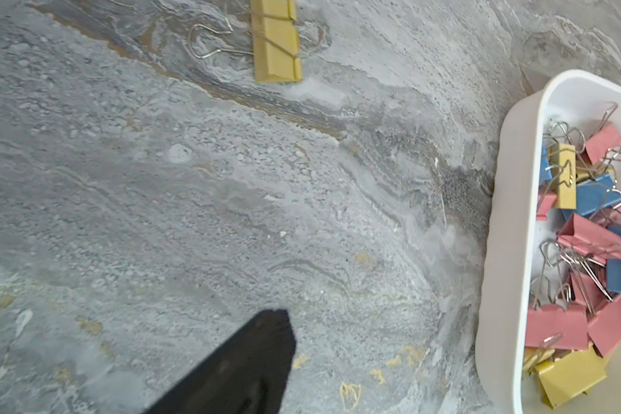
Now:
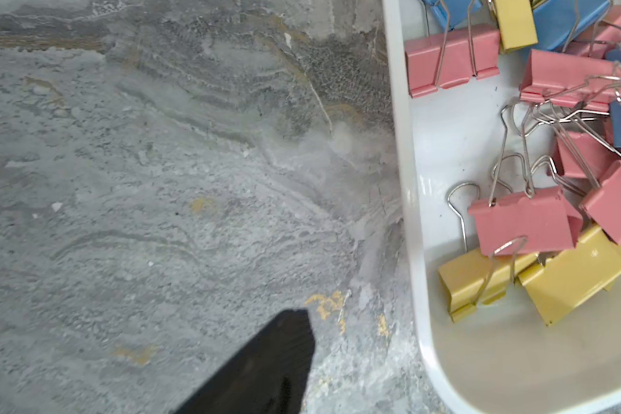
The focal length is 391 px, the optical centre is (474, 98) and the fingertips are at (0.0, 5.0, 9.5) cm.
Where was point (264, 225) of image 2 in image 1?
[392, 283]
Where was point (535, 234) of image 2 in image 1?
[562, 335]
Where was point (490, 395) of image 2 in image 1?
out of view
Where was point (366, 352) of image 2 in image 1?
[428, 401]
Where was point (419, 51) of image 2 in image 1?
[537, 198]
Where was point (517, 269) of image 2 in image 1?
[538, 361]
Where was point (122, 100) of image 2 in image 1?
[339, 173]
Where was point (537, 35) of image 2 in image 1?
[576, 203]
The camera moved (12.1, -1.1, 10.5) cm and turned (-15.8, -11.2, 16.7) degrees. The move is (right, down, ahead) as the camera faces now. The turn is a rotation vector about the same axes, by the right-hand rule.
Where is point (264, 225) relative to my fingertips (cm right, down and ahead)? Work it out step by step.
In image 1: (392, 283)
Lens distortion: small
Corrected for the turn = (392, 283) rotated by (15.8, 11.2, -16.7) degrees = (509, 167)
Disparity in x = 509 - 264 = 245 px
Pixels from centre = 509 - 474 = 35 px
Depth = (focal length * move right - pixels from centre * move ahead) / disparity = (391 * 12.1 - 35 * 10.5) / 245 = (4731.1 - 367.5) / 245 = 4363.6 / 245 = 17.8 cm
Right of the camera: about -9.5 cm
Down from the camera: about 5.4 cm
From the fingertips = (right, down, depth) - fingertips = (-9.5, 5.4, 17.8) - (0.0, 5.0, 9.5) = (-9.5, 0.4, 8.3) cm
Between the fingers? no
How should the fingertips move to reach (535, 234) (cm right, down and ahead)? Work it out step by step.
In image 1: (562, 335)
Lens distortion: small
Corrected for the turn = (562, 335) rotated by (15.8, 11.2, -16.7) degrees = (681, 176)
Disparity in x = 681 - 535 = 146 px
Pixels from centre = 681 - 474 = 207 px
Depth = (focal length * move right - pixels from centre * move ahead) / disparity = (391 * 12.1 - 207 * 10.5) / 146 = (4731.1 - 2173.5) / 146 = 2557.6 / 146 = 17.5 cm
Right of the camera: about 2.7 cm
Down from the camera: about 5.7 cm
From the fingertips = (right, down, depth) - fingertips = (2.7, 5.7, 17.5) - (0.0, 5.0, 9.5) = (2.7, 0.7, 8.0) cm
Between the fingers? no
